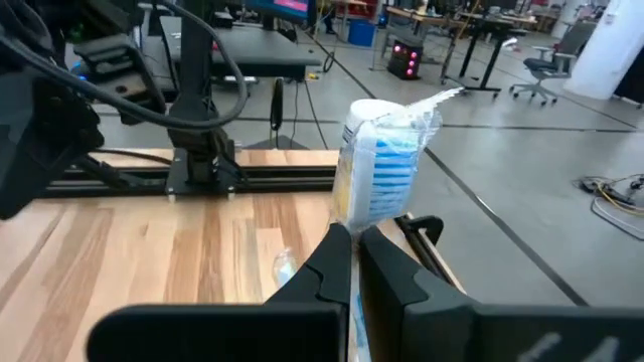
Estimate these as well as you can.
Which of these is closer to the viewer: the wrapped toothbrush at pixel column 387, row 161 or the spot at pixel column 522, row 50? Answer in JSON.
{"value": "wrapped toothbrush at pixel column 387, row 161"}
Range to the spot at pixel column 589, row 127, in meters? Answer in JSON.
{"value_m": 4.22}
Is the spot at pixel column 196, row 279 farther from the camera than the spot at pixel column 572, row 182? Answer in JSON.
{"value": false}
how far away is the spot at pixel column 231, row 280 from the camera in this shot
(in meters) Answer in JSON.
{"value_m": 0.48}
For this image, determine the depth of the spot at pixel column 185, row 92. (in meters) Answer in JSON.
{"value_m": 0.53}
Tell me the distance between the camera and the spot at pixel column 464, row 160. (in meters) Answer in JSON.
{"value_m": 2.94}
